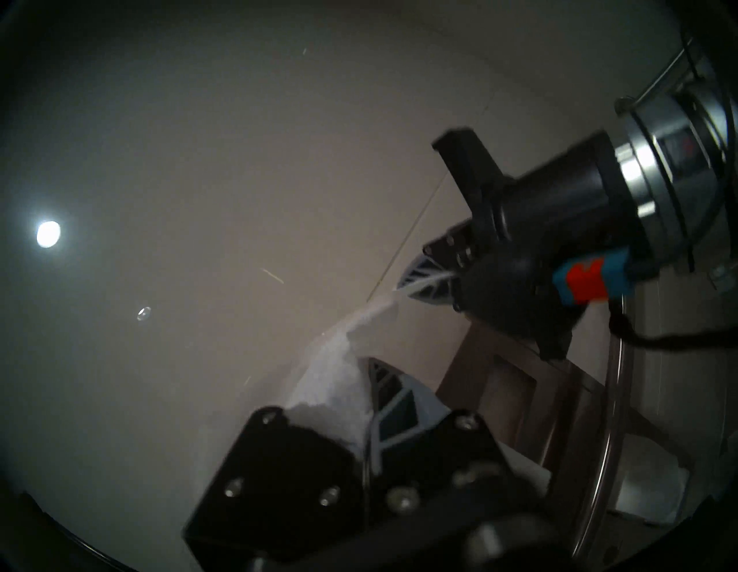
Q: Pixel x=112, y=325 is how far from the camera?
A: 26 cm.
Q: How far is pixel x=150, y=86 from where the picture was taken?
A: 39 cm.
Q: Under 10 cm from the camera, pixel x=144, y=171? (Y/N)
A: N.
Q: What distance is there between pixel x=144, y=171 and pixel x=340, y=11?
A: 73 cm.
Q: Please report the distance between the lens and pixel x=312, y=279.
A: 34 cm.
